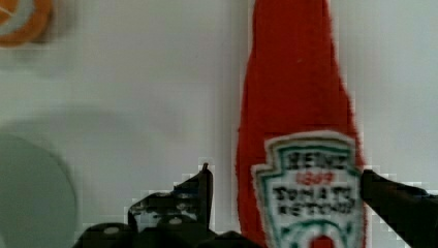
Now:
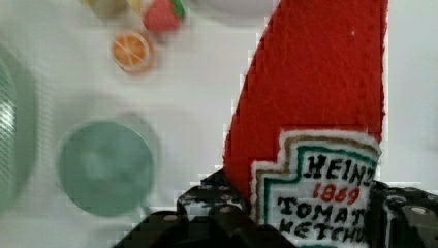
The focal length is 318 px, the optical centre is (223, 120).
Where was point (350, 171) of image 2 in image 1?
moved
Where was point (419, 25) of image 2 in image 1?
out of view
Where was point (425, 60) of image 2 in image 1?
out of view
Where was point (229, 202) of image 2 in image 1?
on the gripper
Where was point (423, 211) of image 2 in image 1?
on the gripper
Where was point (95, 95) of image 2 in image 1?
out of view
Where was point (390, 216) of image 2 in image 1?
on the gripper
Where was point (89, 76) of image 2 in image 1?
out of view
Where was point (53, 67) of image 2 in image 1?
out of view
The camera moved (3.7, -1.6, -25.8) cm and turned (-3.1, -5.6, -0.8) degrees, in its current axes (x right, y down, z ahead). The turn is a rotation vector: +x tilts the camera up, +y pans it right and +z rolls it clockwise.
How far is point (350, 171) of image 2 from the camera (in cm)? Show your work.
Match in image 1: it moved, so can't triangulate
Depth by eye ≈ 12.3 cm
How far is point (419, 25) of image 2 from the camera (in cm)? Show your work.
Match in image 1: out of view, so can't triangulate
Depth by eye ≈ 47.1 cm
